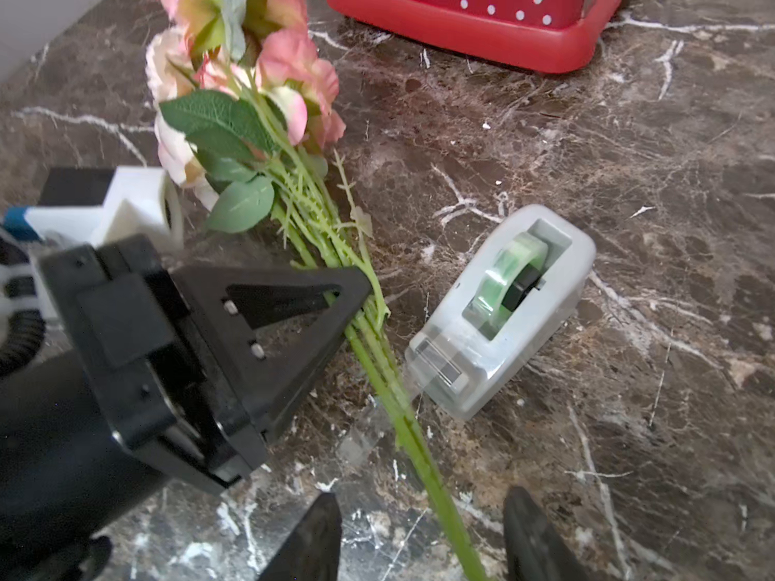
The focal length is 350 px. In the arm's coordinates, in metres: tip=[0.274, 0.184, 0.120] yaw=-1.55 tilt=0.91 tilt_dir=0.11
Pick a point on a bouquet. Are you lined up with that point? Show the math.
Bouquet: pixel (244, 87)
Where the gripper would land, going straight down: (441, 500)
Gap right in the image ~ -0.099 m
Gap up in the image ~ 0.188 m
Image right, in the arm's axes = (cos(yaw), sin(yaw)) = (cos(-1.55), sin(-1.55)) = (0.021, -1.000)
Image up, in the arm's axes = (-sin(yaw), cos(yaw)) = (1.000, 0.021)
Move = gap right * image right + gap up * image up = -0.099 * (0.021, -1.000) + 0.188 * (1.000, 0.021) = (0.186, 0.103) m
New position = tip + move = (0.274, 0.184) + (0.186, 0.103) = (0.460, 0.287) m
Distance to move = sqrt(0.186**2 + 0.103**2) = 0.213 m
Lined up (within 0.02 m)? 0.213 >= 0.02, so no
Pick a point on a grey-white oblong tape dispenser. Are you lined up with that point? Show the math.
Grey-white oblong tape dispenser: pixel (514, 294)
Where the gripper would land, going straight down: (441, 500)
Gap right in the image ~ 0.041 m
Gap up in the image ~ 0.089 m
Image right, in the arm's axes = (cos(yaw), sin(yaw)) = (cos(-1.55), sin(-1.55)) = (0.021, -1.000)
Image up, in the arm's axes = (-sin(yaw), cos(yaw)) = (1.000, 0.021)
Move = gap right * image right + gap up * image up = 0.041 * (0.021, -1.000) + 0.089 * (1.000, 0.021) = (0.090, -0.039) m
New position = tip + move = (0.274, 0.184) + (0.090, -0.039) = (0.364, 0.145) m
Distance to move = sqrt(0.090**2 + (-0.039)**2) = 0.098 m
Lined up (within 0.02 m)? 0.098 >= 0.02, so no
